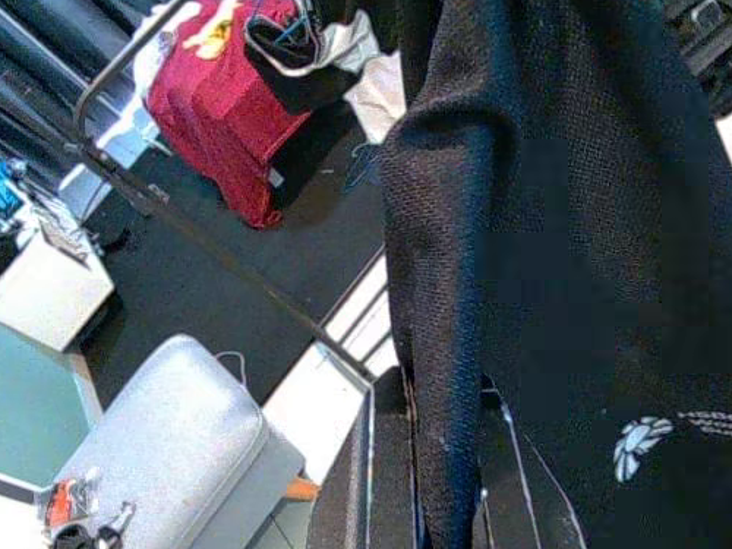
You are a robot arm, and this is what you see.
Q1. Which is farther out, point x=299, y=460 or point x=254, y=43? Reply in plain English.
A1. Point x=299, y=460 is the more distant one.

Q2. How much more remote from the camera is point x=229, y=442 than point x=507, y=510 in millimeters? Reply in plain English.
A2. by 1045 mm

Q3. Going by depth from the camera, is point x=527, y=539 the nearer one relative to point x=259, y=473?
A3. Yes

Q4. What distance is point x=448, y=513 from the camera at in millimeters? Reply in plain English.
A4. Point x=448, y=513 sits about 70 mm away.

